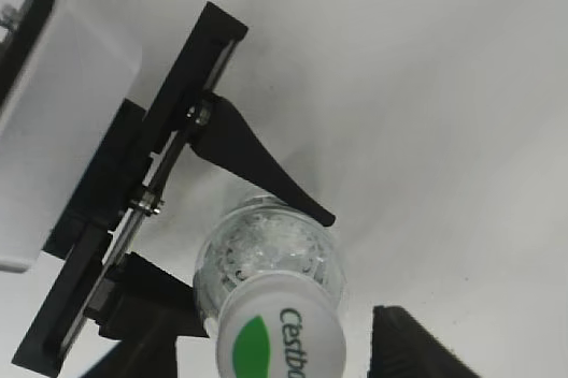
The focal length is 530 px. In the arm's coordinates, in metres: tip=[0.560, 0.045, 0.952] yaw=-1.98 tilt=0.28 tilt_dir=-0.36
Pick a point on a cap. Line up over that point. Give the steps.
Cap: at (281, 353)
Going straight down, the gripper lands at: (277, 345)
Gap right in the picture: about 0.001 m
Gap up in the picture: about -0.002 m
Picture right, in the arm's axes = (cos(yaw), sin(yaw)) = (cos(-1.98), sin(-1.98)) = (-0.398, -0.917)
Picture up, in the arm's axes = (-sin(yaw), cos(yaw)) = (0.917, -0.398)
Move = gap right * picture right + gap up * picture up = 0.001 * (-0.398, -0.917) + (-0.002) * (0.917, -0.398) = (-0.002, 0.000) m
Goal = tip + move = (0.560, 0.045) + (-0.002, 0.000) = (0.558, 0.045) m
Length of the move = sqrt((-0.002)^2 + 0.000^2) = 0.002 m
Already lined up (within 0.02 m)? 0.002 < 0.02, so yes
